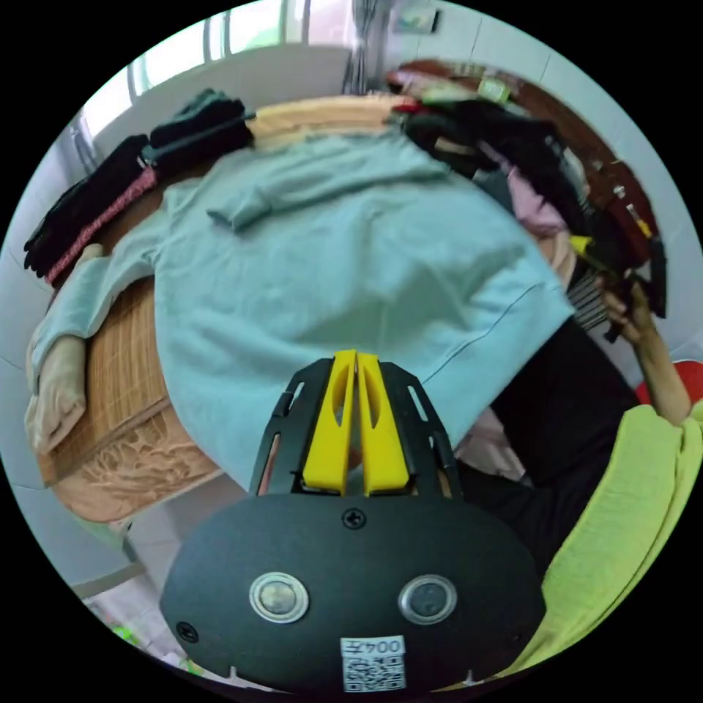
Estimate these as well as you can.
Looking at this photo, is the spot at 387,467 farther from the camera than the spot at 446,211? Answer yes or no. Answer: no
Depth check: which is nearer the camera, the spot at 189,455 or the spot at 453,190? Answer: the spot at 189,455
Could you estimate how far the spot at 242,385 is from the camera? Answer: ~0.219 meters
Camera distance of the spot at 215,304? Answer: ~0.243 meters
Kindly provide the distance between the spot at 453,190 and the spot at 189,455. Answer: ~0.751 meters
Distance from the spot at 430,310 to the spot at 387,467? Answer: ~0.248 meters
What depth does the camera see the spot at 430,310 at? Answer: ~0.270 meters
